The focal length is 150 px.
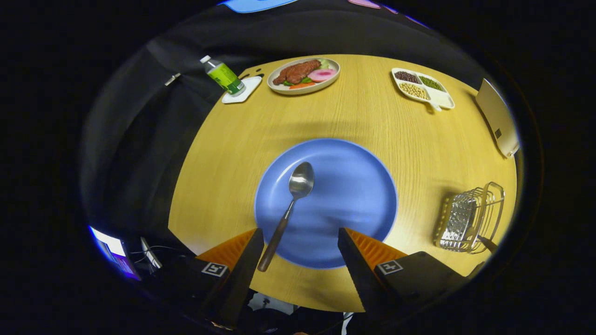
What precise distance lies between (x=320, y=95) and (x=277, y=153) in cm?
18.5

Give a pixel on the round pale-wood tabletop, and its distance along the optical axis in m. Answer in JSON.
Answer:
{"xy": [363, 116], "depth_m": 0.251}

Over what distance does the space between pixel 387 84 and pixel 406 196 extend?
0.986ft

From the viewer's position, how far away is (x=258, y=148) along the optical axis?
0.30 m

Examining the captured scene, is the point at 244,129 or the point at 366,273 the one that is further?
the point at 244,129

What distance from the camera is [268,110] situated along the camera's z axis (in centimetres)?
33.1

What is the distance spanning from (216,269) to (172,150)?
0.90 meters

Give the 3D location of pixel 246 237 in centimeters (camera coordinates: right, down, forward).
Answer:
(-5.0, 6.7, 12.2)

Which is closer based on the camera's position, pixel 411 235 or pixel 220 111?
pixel 411 235

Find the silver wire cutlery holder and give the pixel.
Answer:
[470,216]

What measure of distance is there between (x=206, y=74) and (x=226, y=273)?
94.6cm

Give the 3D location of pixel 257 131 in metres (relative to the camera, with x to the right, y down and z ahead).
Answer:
(-0.098, -0.108, 0.316)

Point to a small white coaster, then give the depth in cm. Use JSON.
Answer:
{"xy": [251, 85], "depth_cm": 40.5}

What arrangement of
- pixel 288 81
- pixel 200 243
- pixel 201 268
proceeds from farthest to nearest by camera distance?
pixel 288 81 > pixel 200 243 > pixel 201 268

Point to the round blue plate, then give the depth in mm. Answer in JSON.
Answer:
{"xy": [354, 186], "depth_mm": 210}

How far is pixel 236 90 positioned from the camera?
0.39 metres

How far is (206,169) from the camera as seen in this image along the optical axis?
1.084ft

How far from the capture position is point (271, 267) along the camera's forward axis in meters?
0.21

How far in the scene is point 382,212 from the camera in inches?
7.15

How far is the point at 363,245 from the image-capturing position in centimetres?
10.4

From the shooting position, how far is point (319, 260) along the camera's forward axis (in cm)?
17.7

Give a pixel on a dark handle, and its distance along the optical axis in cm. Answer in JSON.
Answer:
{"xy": [277, 236], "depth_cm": 20.2}
